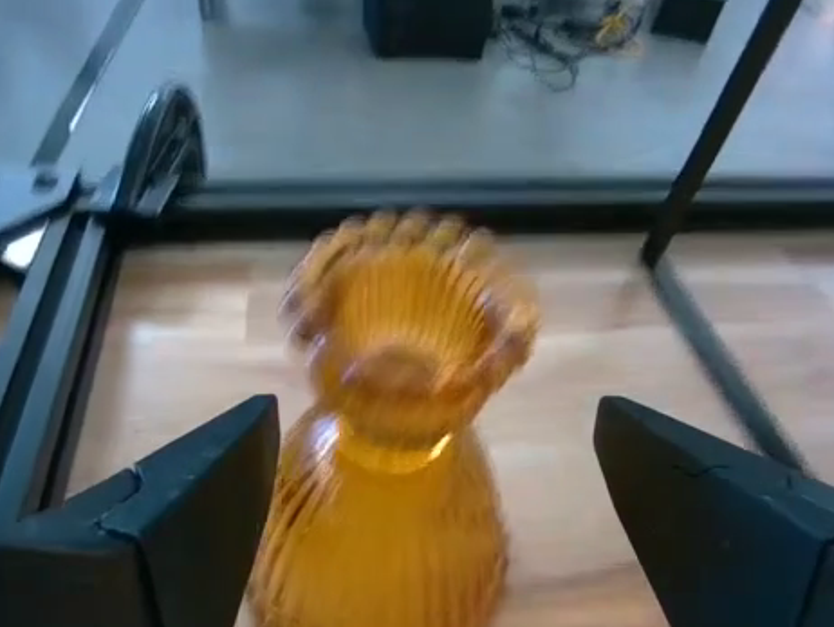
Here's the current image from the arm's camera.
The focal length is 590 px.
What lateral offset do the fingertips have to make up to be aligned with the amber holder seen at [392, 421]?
It's 9 millimetres to the left.

